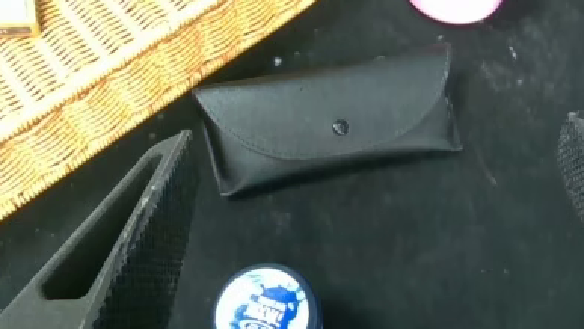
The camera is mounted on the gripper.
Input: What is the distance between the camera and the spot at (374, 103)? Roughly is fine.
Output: 31 centimetres.
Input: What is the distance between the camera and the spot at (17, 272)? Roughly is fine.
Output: 31 centimetres.
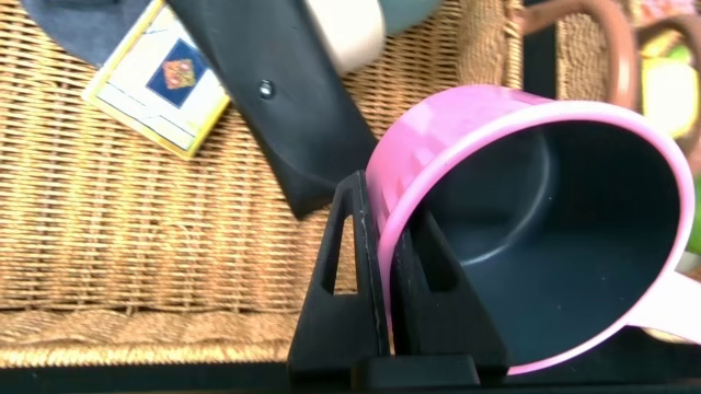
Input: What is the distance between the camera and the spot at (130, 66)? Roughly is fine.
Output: 20 centimetres.
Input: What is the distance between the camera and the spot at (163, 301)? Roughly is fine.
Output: 22 centimetres.
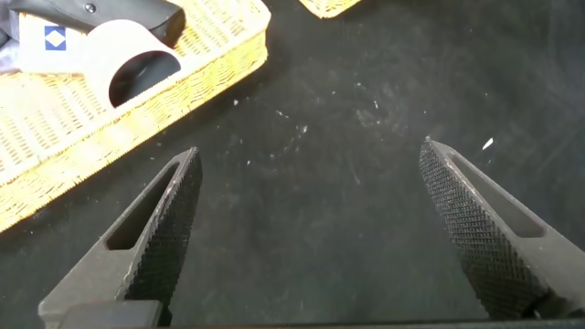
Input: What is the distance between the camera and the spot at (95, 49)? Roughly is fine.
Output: 27 centimetres.
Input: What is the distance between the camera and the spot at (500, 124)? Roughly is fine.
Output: 38 centimetres.
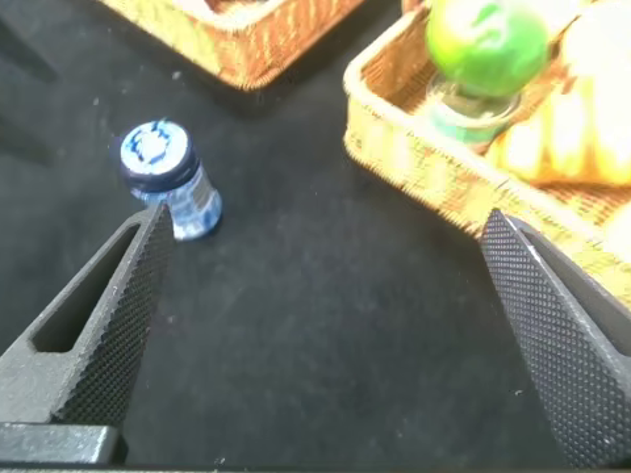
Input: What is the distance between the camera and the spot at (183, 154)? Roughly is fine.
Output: 26 centimetres.
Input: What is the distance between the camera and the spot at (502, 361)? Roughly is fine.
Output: 27 centimetres.
